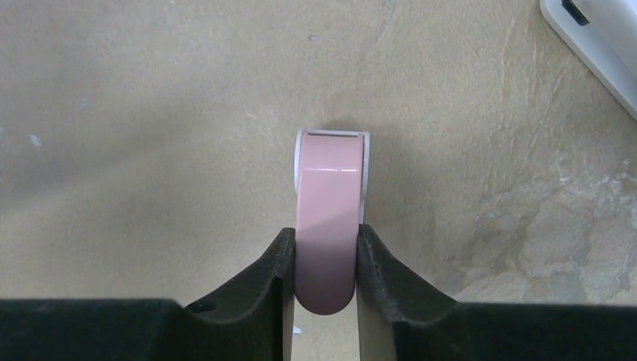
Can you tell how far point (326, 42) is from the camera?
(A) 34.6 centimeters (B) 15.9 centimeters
B

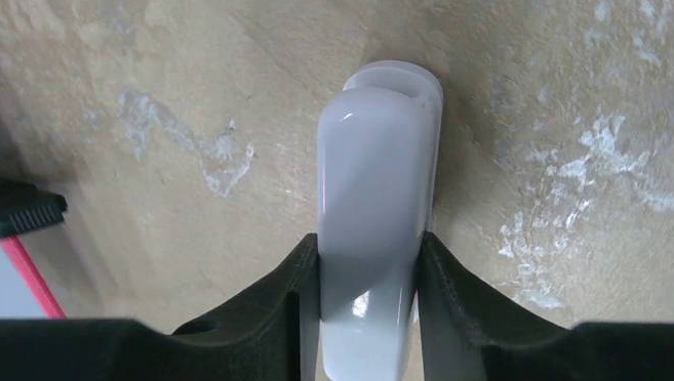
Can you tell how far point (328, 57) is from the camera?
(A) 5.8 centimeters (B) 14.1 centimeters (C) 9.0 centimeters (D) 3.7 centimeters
B

